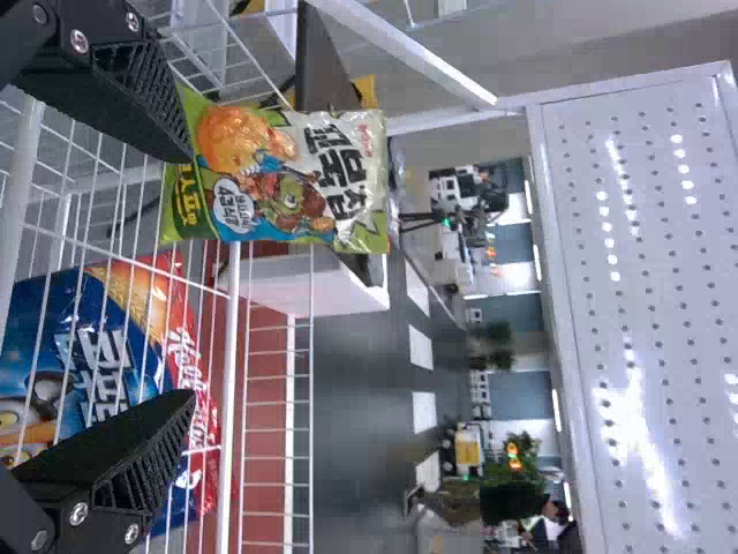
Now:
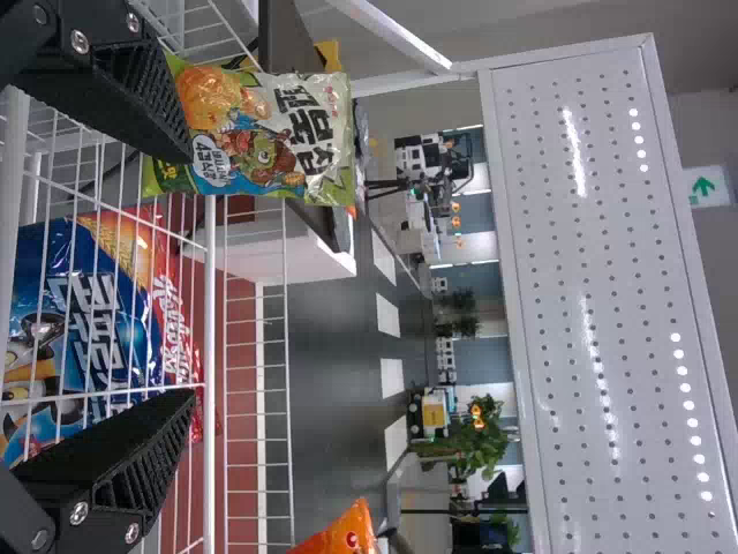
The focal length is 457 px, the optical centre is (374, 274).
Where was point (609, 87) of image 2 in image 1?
[679, 121]
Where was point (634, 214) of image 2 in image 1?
[715, 267]
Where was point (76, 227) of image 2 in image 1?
[84, 278]
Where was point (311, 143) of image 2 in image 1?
[343, 186]
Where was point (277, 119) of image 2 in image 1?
[306, 160]
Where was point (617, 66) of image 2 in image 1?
[688, 99]
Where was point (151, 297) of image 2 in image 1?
[166, 352]
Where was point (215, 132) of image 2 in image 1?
[239, 175]
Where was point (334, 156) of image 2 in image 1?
[367, 199]
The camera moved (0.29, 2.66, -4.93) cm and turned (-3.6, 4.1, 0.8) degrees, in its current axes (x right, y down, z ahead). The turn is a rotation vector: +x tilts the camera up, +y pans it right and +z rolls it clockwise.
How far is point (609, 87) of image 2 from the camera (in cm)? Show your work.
In image 1: (679, 121)
Lens distortion: small
Without the rotation = (679, 121) rotated by (3.6, -4.1, -0.8) degrees = (638, 92)
Disparity in x = 638 − 609 = 29 px
Pixels from centre = 638 − 374 = 264 px
Depth = (focal length × move right − pixels from centre × move ahead) / disparity = (457 × 0.29 − 264 × (-4.93)) / 29 = (132.53 − (-1301.52)) / 29 = 1434.05 / 29 = 49.4 cm
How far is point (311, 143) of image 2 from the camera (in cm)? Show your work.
In image 1: (343, 186)
Lens distortion: small
Without the rotation = (343, 186) rotated by (3.6, -4.1, -0.8) degrees = (308, 156)
Disparity in y = 156 − 143 = 13 px
Pixels from centre = 156 − 274 = -118 px
Depth = (focal length × move down − pixels from centre × move ahead) / disparity = (457 × 2.66 − (-118) × (-4.93)) / 13 = (1215.62 − 581.74) / 13 = 633.88 / 13 = 48.8 cm
